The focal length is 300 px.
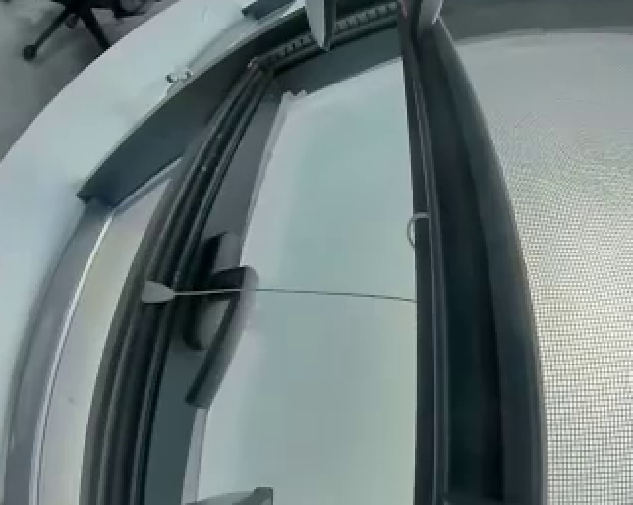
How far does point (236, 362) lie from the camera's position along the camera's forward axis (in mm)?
252

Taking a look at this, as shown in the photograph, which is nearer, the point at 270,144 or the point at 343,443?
the point at 343,443

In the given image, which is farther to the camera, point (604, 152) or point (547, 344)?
point (604, 152)

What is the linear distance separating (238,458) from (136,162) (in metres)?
0.764

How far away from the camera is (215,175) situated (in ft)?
1.128

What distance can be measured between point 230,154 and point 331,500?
14.78 inches

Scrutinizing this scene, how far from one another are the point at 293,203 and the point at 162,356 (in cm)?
20.4

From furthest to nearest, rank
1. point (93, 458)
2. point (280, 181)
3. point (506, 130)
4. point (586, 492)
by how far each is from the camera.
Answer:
point (280, 181)
point (506, 130)
point (93, 458)
point (586, 492)

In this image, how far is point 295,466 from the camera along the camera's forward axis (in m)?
0.170

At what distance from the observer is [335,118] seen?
1.325 feet

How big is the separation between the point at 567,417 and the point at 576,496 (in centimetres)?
4.4

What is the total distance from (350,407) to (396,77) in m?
0.417

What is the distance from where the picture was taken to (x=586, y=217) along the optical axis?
169 millimetres

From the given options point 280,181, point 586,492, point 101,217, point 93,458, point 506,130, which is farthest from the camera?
point 101,217

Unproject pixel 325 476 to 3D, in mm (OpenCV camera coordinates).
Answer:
(2, 144, 156)

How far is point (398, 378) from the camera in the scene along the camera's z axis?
0.172m

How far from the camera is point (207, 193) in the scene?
1.077 feet

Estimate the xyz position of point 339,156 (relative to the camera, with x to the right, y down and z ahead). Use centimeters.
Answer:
(2.4, -10.9, 34.6)

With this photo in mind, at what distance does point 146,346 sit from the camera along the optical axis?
0.232m

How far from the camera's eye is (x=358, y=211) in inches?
10.95

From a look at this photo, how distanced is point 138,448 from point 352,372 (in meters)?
0.181

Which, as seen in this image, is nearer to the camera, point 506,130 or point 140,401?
point 140,401

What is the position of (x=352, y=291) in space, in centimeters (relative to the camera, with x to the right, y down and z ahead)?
(2.8, 3.0, 23.0)
